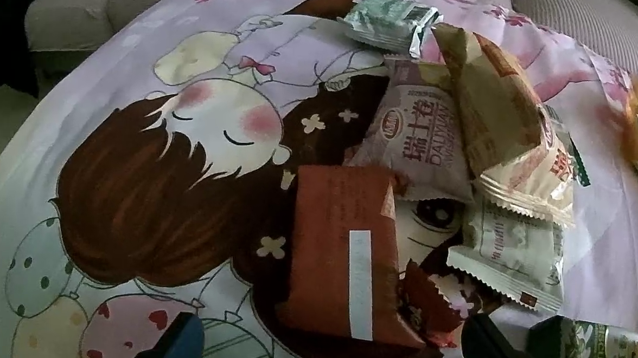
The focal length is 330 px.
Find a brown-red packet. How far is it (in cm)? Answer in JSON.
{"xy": [343, 253], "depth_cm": 12.4}
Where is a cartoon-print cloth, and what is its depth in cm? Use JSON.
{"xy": [115, 188], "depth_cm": 15.8}
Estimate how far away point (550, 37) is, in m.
0.247
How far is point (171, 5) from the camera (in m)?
0.265
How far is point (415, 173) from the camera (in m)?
0.145
